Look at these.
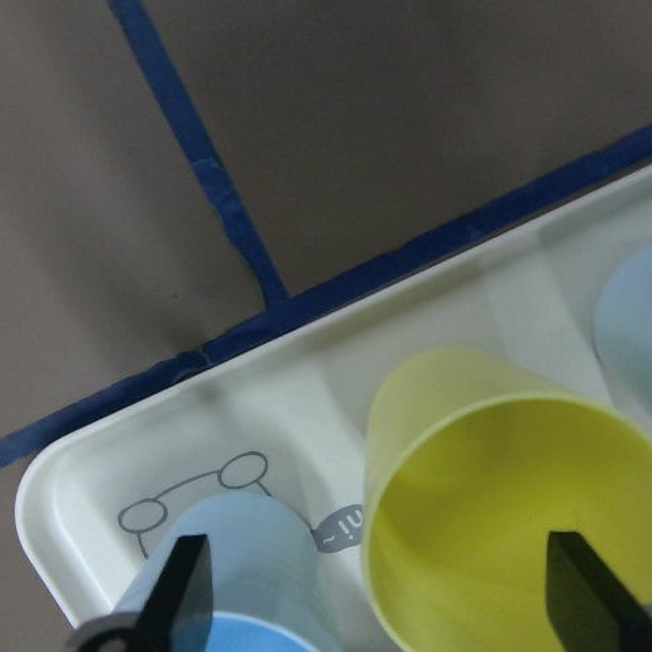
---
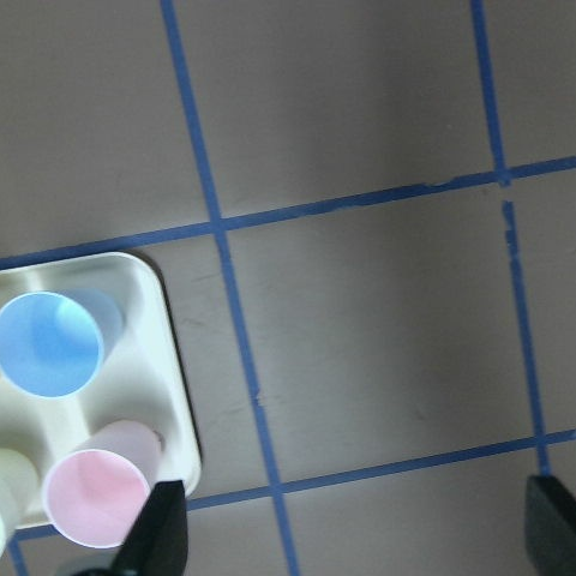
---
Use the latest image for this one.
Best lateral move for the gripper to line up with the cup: left.
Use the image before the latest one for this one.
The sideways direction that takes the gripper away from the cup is left.
